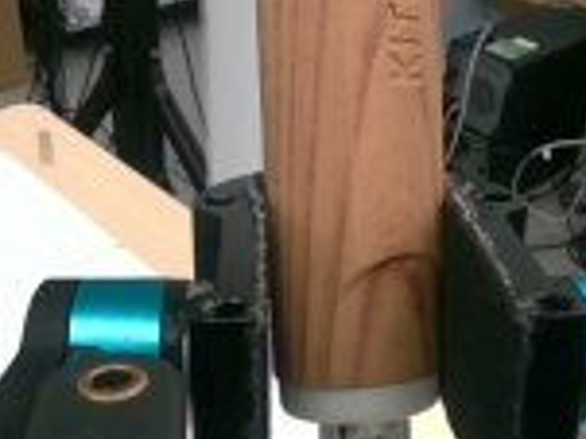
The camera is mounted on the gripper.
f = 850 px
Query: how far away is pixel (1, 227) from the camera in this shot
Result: About 67.6 centimetres.
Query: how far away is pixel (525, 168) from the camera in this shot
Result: About 184.5 centimetres.
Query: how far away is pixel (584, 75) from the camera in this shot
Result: About 181.9 centimetres.
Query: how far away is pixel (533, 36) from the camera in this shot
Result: About 176.8 centimetres.
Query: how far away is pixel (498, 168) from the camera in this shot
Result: About 182.1 centimetres.
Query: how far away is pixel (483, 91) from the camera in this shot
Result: About 174.5 centimetres.
